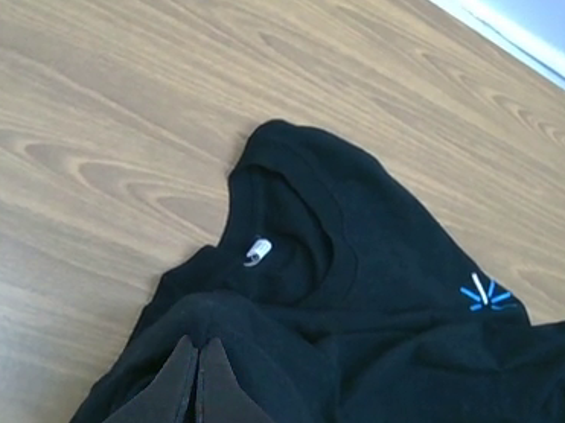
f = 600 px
Input: For the spot at (536, 329) and the spot at (370, 387), which is farther from the camera?
Output: The spot at (536, 329)
Input: Given 300 mm, is the spot at (376, 159) nearer the camera than that? Write 1 for yes and 0 for no.
Output: 0
Input: Tell me how far into the scene the spot at (535, 315) sits, measured from the camera.
Output: 572 mm
Input: Find the distance between the spot at (331, 81) and the spot at (535, 315).
Output: 289 mm
Input: Is it more than 300 mm from the camera to the spot at (331, 81)? Write 1 for yes and 0 for no.
Output: 1
Input: i need the depth for the spot at (207, 159)
Output: 442 mm
